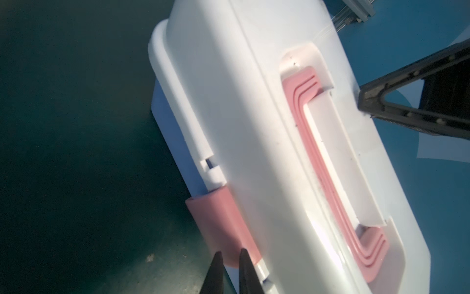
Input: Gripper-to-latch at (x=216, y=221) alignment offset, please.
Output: left by 0.8 cm; up by 1.3 cm
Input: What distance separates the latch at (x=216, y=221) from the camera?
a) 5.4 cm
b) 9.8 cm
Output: b
